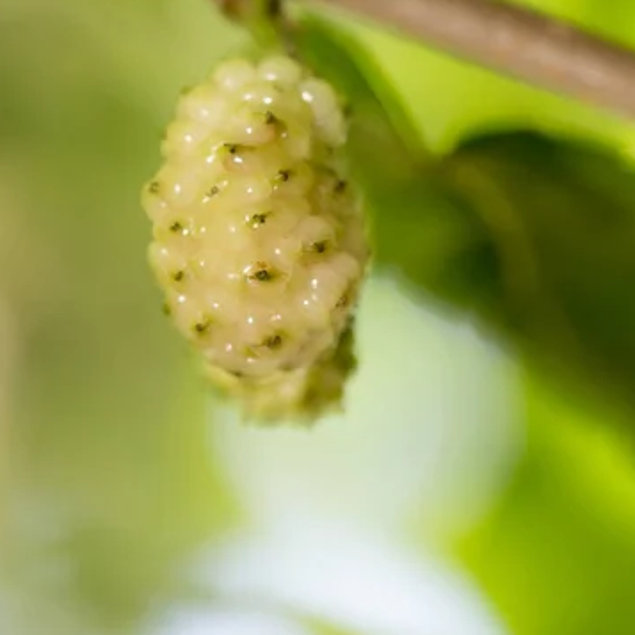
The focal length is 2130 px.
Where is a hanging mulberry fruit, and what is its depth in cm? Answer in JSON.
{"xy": [262, 235], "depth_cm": 12.9}
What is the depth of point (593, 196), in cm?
15.8
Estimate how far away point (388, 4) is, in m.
0.138
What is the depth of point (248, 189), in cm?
13.0
